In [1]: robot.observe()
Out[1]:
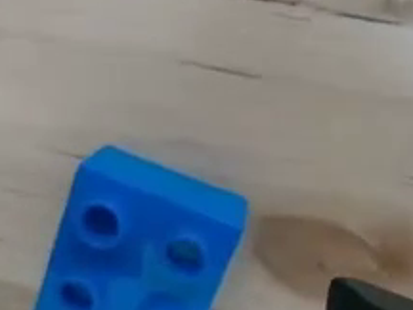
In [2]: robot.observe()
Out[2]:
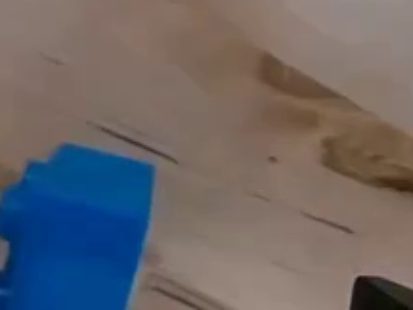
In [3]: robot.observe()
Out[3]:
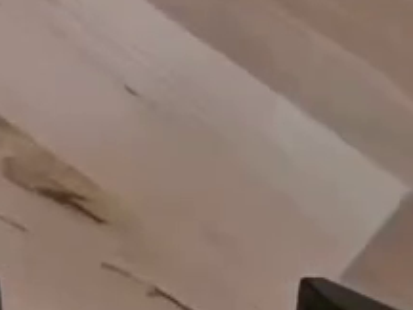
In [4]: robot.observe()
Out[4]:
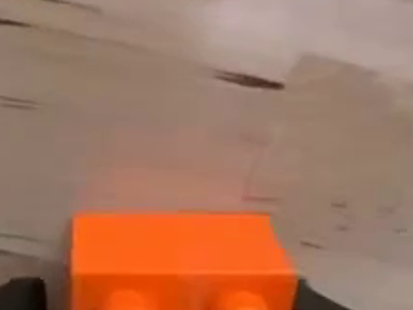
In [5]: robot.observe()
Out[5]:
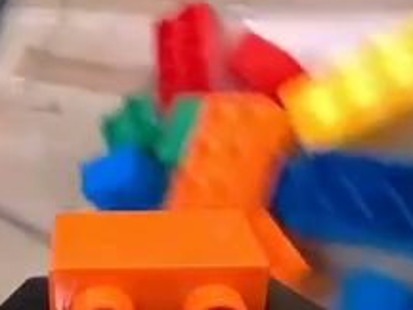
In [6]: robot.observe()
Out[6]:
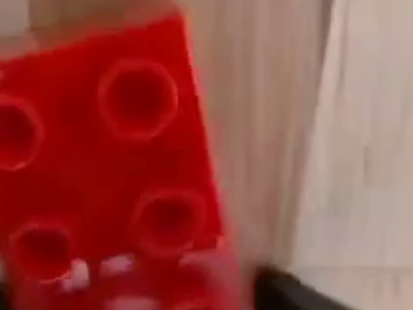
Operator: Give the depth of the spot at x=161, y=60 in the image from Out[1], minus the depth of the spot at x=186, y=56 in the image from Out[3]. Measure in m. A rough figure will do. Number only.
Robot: -0.03
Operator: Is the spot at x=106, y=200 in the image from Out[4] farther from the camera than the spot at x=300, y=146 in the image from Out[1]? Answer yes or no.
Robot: No
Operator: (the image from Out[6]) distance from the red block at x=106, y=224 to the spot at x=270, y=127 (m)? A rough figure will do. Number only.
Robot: 0.03
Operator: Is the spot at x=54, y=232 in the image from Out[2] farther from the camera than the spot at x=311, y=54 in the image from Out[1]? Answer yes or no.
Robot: No
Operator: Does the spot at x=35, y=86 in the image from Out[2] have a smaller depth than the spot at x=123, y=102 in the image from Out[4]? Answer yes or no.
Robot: No
